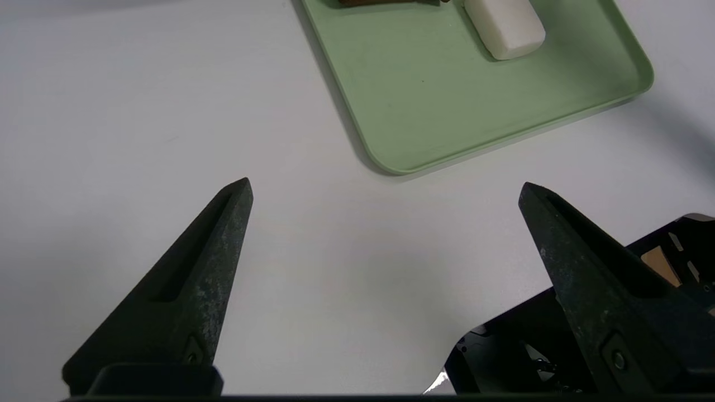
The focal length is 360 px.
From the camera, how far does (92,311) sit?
24.5cm

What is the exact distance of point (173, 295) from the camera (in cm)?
7.7

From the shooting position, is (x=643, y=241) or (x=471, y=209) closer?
(x=471, y=209)

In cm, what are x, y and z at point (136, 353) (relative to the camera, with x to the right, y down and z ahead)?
(-3.9, 2.6, 6.3)

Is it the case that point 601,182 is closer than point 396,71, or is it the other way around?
point 396,71

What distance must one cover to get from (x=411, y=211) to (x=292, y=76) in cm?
16.3

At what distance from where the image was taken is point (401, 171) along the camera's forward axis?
316mm

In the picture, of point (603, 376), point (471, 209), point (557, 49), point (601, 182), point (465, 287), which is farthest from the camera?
point (557, 49)

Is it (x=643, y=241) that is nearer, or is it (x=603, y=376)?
(x=603, y=376)

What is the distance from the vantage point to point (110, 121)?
0.28 m

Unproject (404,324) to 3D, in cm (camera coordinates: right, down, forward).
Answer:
(3.8, 9.8, 29.2)

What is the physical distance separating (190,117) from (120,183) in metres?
0.07

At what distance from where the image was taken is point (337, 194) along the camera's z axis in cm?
30.7

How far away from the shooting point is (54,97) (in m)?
0.28

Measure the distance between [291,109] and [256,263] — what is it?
0.14 m

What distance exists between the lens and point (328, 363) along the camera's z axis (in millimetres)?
272

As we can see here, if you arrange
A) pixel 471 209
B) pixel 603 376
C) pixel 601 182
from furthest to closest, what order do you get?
pixel 601 182, pixel 471 209, pixel 603 376

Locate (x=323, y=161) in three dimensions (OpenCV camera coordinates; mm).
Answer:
(-29, -37, 312)

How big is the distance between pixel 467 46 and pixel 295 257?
0.28m

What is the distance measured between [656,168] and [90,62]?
566 millimetres

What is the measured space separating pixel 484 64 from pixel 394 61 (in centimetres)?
10.0

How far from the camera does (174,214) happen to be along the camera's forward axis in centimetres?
27.3

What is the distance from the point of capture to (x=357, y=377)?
0.898 feet
